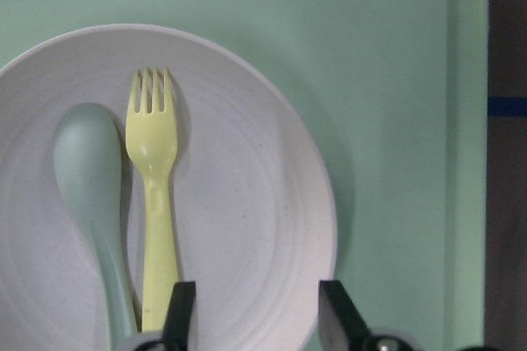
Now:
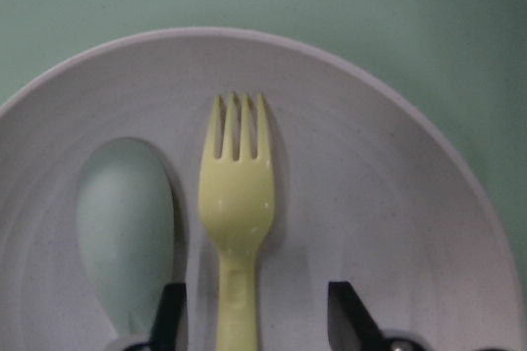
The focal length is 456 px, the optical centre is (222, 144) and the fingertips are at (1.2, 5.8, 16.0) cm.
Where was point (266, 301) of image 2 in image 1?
[178, 210]
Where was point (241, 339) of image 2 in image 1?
[162, 235]
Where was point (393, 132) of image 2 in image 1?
[252, 89]
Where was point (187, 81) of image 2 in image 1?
[115, 61]
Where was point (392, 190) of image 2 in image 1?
[257, 129]
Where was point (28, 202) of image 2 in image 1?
[8, 152]
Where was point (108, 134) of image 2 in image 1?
[63, 100]
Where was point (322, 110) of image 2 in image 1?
[206, 77]
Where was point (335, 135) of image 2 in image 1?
[217, 93]
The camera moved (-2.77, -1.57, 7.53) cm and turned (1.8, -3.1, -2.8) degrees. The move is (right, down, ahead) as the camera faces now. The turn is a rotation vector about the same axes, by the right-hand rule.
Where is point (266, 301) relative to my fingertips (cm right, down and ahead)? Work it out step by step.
Match in image 1: (178, 210)
Lens distortion: small
With the camera's turn undone = (178, 210) rotated by (-1.8, 3.1, 2.8) degrees = (199, 223)
Disparity in y = 223 - 301 = -78 px
Pixels from centre = 223 - 144 = 79 px
Depth = (focal length · move down - pixels from centre · move ahead) / disparity = (456 · (-1.57) - 79 · 7.53) / (-78) = (-715.92 - 594.87) / (-78) = -1310.79 / (-78) = 16.8 cm
Right of the camera = (x - centre x) · depth / focal length = (266 - 222) · 16.8 / 456 = 1.6 cm
Down from the camera = (y - centre y) · depth / focal length = (301 - 144) · 16.8 / 456 = 5.8 cm
From the fingertips = (right, down, depth) - fingertips = (1.6, 5.8, 16.8) - (1.2, 5.8, 16.0) = (0.4, 0.0, 0.8) cm
Would the fingertips close on that exact spot? maybe
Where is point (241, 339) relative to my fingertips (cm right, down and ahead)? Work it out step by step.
Match in image 1: (162, 235)
Lens distortion: small
With the camera's turn undone = (162, 235) rotated by (-1.8, 3.1, 2.8) degrees = (182, 247)
Disparity in y = 247 - 339 = -92 px
Pixels from centre = 247 - 144 = 103 px
Depth = (focal length · move down - pixels from centre · move ahead) / disparity = (456 · (-1.57) - 103 · 7.53) / (-92) = (-715.92 - 775.59) / (-92) = -1491.51 / (-92) = 16.2 cm
Right of the camera = (x - centre x) · depth / focal length = (241 - 222) · 16.2 / 456 = 0.7 cm
Down from the camera = (y - centre y) · depth / focal length = (339 - 144) · 16.2 / 456 = 6.9 cm
From the fingertips = (right, down, depth) - fingertips = (0.7, 6.9, 16.2) - (1.2, 5.8, 16.0) = (-0.5, 1.1, 0.2) cm
Would the fingertips close on that exact spot? maybe
